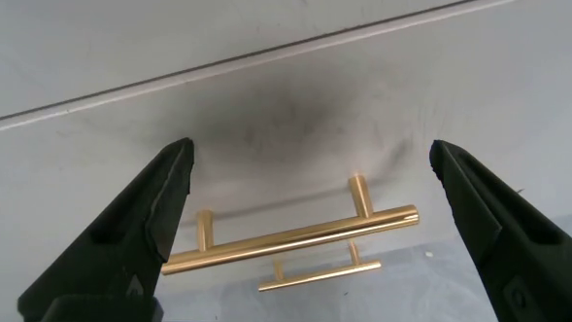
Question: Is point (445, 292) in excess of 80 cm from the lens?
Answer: No

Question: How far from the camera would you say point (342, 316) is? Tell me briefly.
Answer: 56.8 cm.

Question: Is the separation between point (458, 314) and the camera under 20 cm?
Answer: No

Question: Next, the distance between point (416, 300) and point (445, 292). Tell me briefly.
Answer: Approximately 5.1 cm.

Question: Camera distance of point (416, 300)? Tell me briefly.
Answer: Close to 55.3 cm.

